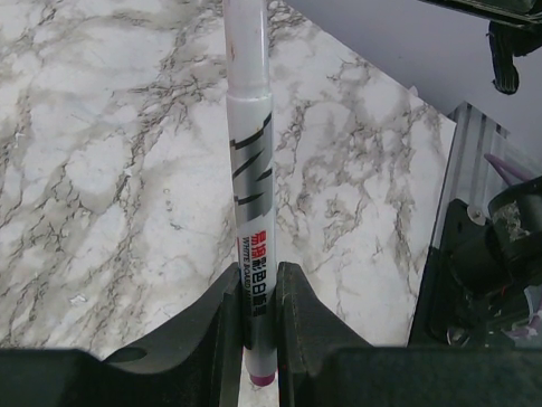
How far into the scene is pixel [357, 163], counting from the camera? Use meters. Number only.
Answer: 0.518
In the actual world, pixel [509, 365] is how far from pixel [357, 163]? Use meters. Number only.
Answer: 0.496
Estimate the real-world distance between pixel [146, 304] and pixel [18, 340]. Use meters. Number only.
Answer: 0.088
What's the depth to pixel [509, 365]? Use meters. Number only.
Answer: 0.033
How much distance separates the camera from pixel [146, 304]? Use meters. Number only.
Answer: 0.341
Depth of pixel [510, 22] from the viewer? Use meters. Number only.
Answer: 0.120
